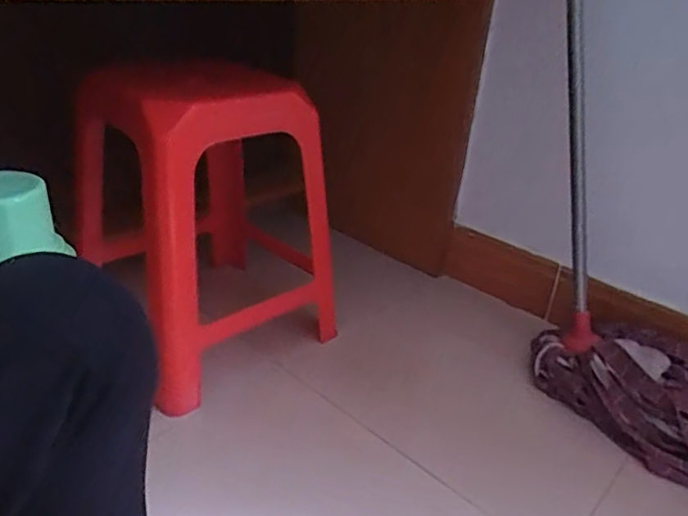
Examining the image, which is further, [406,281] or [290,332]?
[406,281]

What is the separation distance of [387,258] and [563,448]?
0.61 m

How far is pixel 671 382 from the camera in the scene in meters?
0.89

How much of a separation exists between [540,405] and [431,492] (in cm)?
29.1

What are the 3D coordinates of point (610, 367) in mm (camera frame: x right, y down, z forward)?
(423, 174, 912)

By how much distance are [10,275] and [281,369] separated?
0.67 m

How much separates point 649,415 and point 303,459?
0.52 metres

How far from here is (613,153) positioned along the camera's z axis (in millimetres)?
1010

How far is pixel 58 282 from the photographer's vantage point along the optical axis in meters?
0.34

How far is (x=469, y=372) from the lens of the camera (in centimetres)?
106.8

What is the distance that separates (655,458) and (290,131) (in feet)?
2.36

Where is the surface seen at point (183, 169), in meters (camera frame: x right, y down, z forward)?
(-0.207, -0.114, 0.742)

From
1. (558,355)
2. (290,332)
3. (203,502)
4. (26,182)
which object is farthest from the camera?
(290,332)

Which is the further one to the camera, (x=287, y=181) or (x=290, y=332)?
(x=287, y=181)

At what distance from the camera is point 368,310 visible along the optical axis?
4.237ft

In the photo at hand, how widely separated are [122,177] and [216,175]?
0.22m

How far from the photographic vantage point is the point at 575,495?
2.620ft

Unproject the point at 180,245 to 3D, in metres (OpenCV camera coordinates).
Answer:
(-0.222, -0.017, 0.780)

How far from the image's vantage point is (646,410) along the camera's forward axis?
863mm

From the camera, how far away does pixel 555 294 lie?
1.18 m

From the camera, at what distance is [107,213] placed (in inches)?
38.81

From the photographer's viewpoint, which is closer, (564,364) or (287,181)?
(564,364)

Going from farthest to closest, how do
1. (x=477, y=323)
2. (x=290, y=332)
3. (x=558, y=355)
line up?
(x=477, y=323)
(x=290, y=332)
(x=558, y=355)
